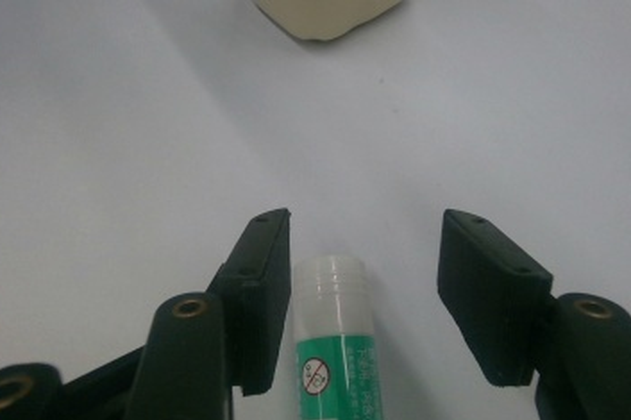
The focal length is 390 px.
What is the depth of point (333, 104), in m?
0.19
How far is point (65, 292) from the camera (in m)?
0.15
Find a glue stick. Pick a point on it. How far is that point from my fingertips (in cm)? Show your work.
Where the fingertips would meet: pixel (354, 236), depth ≈ 11.2 cm
Glue stick: pixel (338, 356), depth ≈ 11.3 cm
Ahead = object depth − fingertip depth = 11.3 − 11.2 = 0.1 cm
Right of the fingertips ≈ -0.4 cm
Down from the fingertips ≈ 3.5 cm
Straight-line distance = √(ahead² + right² + down²) = √(0.1² + (-0.4)² + 3.5²) = 3.5 cm
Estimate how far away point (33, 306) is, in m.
0.15
